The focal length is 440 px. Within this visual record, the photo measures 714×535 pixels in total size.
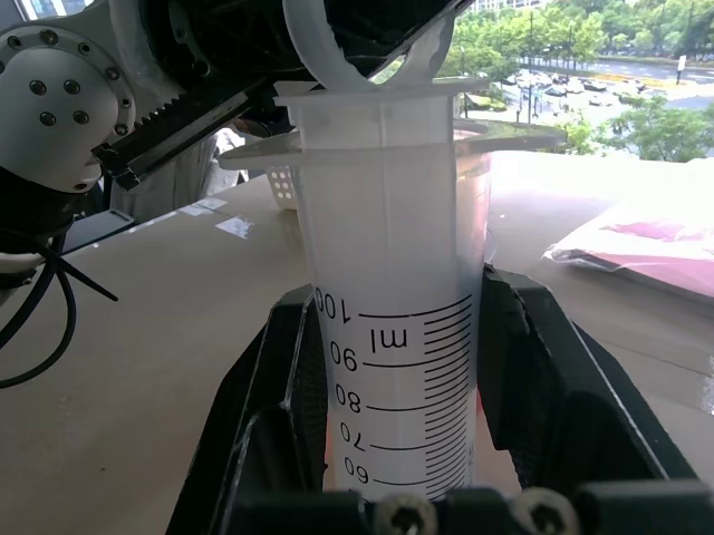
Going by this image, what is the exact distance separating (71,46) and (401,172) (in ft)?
0.571

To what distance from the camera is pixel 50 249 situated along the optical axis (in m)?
0.237

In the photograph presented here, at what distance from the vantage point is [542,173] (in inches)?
23.83

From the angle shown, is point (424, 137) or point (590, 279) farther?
point (590, 279)

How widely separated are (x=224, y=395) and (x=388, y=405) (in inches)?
1.33

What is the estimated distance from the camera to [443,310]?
0.079 meters

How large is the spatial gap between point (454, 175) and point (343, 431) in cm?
5.8

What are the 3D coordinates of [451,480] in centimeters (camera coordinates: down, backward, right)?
(4.5, -9.3, 2.1)

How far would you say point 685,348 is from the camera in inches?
10.84

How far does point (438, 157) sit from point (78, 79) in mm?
177

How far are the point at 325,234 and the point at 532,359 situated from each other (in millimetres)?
40

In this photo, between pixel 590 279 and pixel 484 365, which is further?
pixel 590 279

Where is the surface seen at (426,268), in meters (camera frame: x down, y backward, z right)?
(0.000, -0.075, 0.013)

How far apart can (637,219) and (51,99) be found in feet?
1.498

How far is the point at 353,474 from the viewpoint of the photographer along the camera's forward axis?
0.318 feet

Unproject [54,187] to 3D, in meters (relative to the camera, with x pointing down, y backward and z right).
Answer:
(-0.038, -0.203, -0.140)

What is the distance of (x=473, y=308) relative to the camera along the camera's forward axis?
0.083 m

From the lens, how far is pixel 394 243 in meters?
0.074

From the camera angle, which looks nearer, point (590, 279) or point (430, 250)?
point (430, 250)

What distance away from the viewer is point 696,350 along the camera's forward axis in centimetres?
27.2

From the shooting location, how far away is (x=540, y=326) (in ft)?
0.225
